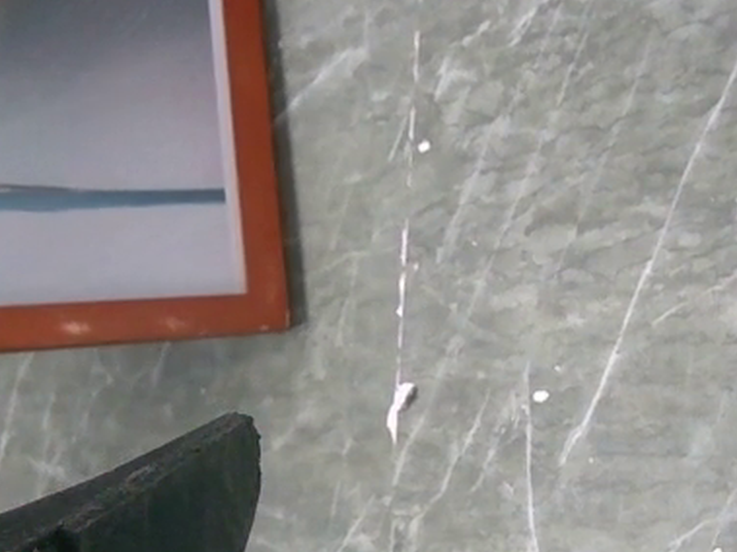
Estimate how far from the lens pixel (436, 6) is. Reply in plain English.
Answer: Pixel (436, 6) is at a depth of 44.0 centimeters.
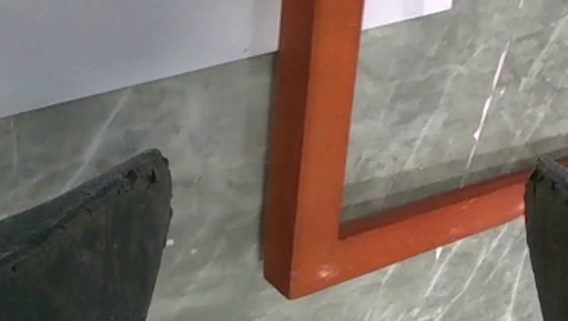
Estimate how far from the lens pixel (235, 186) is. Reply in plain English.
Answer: Pixel (235, 186) is at a depth of 25.1 centimeters.
